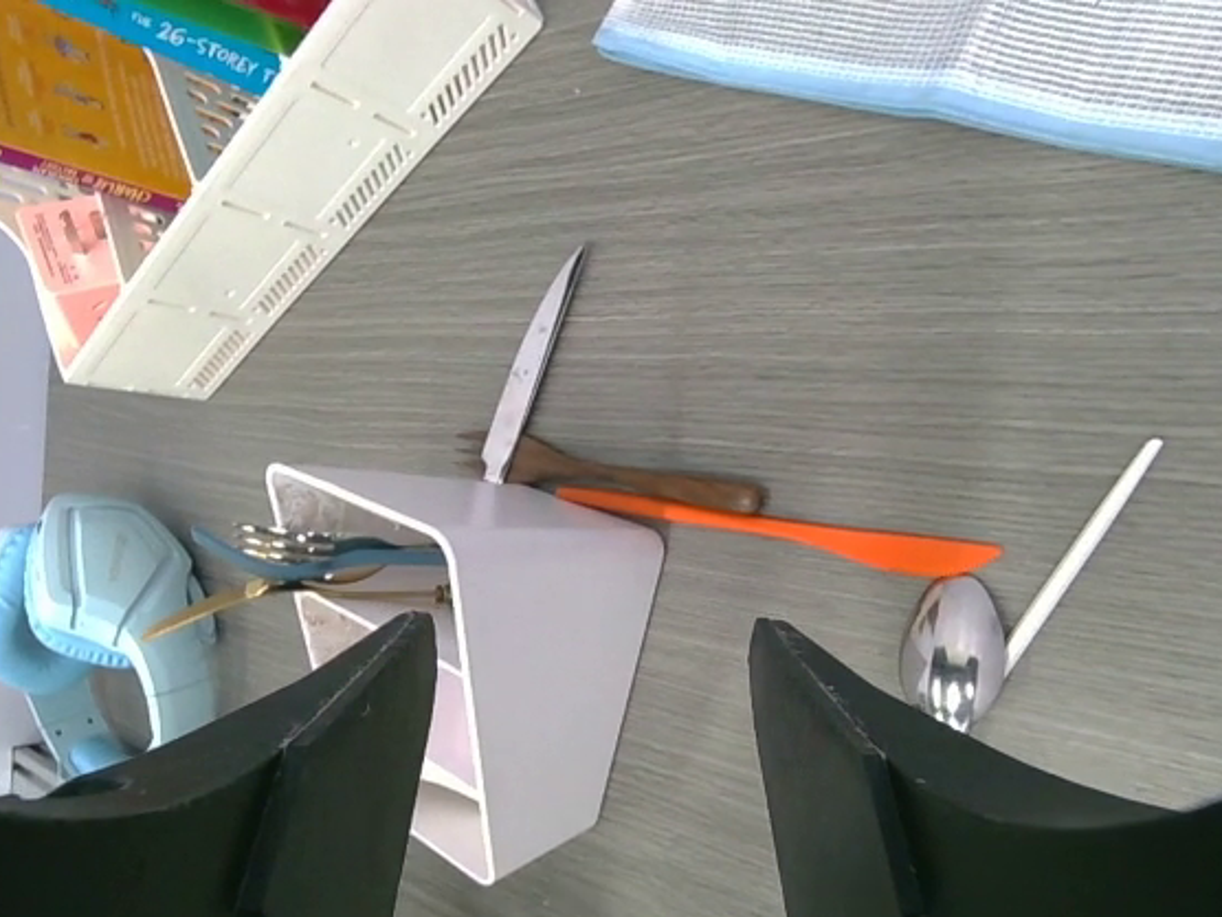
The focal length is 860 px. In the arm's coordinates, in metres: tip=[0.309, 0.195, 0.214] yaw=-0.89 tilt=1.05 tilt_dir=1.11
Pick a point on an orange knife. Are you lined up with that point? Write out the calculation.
Orange knife: pixel (891, 550)
Where the gripper would land if it went straight down: (915, 593)
Error right in the image: about -0.008 m
Error up in the image: about 0.016 m
Image right, in the arm's axes = (cos(yaw), sin(yaw)) = (cos(-0.89), sin(-0.89)) = (0.629, -0.777)
Image up, in the arm's axes = (-sin(yaw), cos(yaw)) = (0.777, 0.629)
Move = error right * image right + error up * image up = -0.008 * (0.629, -0.777) + 0.016 * (0.777, 0.629) = (0.007, 0.016) m
New position = tip + move = (0.309, 0.195) + (0.007, 0.016) = (0.316, 0.211) m
Distance to move = sqrt(0.007^2 + 0.016^2) = 0.017 m
Lined up (within 0.02 m)? 0.017 < 0.02, so yes
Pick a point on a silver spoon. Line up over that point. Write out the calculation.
Silver spoon: pixel (959, 658)
Where the gripper would land if it went straight down: (915, 593)
Error right in the image: about 0.016 m
Error up in the image: about -0.022 m
Image right, in the arm's axes = (cos(yaw), sin(yaw)) = (cos(-0.89), sin(-0.89)) = (0.629, -0.777)
Image up, in the arm's axes = (-sin(yaw), cos(yaw)) = (0.777, 0.629)
Move = error right * image right + error up * image up = 0.016 * (0.629, -0.777) + (-0.022) * (0.777, 0.629) = (-0.007, -0.026) m
New position = tip + move = (0.309, 0.195) + (-0.007, -0.026) = (0.302, 0.169) m
Distance to move = sqrt((-0.007)^2 + (-0.026)^2) = 0.027 m
Already lined up (within 0.02 m)? 0.027 >= 0.02, so no
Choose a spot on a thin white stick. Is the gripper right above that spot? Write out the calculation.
Thin white stick: pixel (1115, 500)
Where the gripper would land if it went straight down: (915, 593)
Error right in the image: about 0.063 m
Error up in the image: about 0.032 m
Image right, in the arm's axes = (cos(yaw), sin(yaw)) = (cos(-0.89), sin(-0.89)) = (0.629, -0.777)
Image up, in the arm's axes = (-sin(yaw), cos(yaw)) = (0.777, 0.629)
Move = error right * image right + error up * image up = 0.063 * (0.629, -0.777) + 0.032 * (0.777, 0.629) = (0.064, -0.029) m
New position = tip + move = (0.309, 0.195) + (0.064, -0.029) = (0.373, 0.166) m
Distance to move = sqrt(0.064^2 + (-0.029)^2) = 0.070 m
Lined up (within 0.02 m)? 0.070 >= 0.02, so no
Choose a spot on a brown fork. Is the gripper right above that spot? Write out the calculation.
Brown fork: pixel (539, 462)
Where the gripper would land if it went straight down: (915, 593)
Error right in the image: about -0.169 m
Error up in the image: about 0.056 m
Image right, in the arm's axes = (cos(yaw), sin(yaw)) = (cos(-0.89), sin(-0.89)) = (0.629, -0.777)
Image up, in the arm's axes = (-sin(yaw), cos(yaw)) = (0.777, 0.629)
Move = error right * image right + error up * image up = -0.169 * (0.629, -0.777) + 0.056 * (0.777, 0.629) = (-0.063, 0.167) m
New position = tip + move = (0.309, 0.195) + (-0.063, 0.167) = (0.246, 0.362) m
Distance to move = sqrt((-0.063)^2 + 0.167^2) = 0.178 m
Lined up (within 0.02 m)? 0.178 >= 0.02, so no
